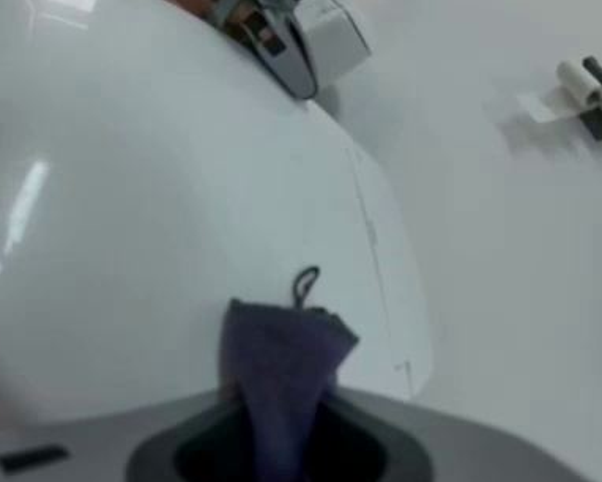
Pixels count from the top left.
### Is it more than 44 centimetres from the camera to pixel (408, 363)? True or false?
False

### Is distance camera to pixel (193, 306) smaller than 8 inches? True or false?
True

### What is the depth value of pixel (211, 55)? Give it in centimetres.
17.1 centimetres

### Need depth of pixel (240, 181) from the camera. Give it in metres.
0.146 metres

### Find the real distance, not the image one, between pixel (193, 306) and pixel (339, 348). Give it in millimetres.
67 millimetres

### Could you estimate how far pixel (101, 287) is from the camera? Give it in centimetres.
6.9 centimetres

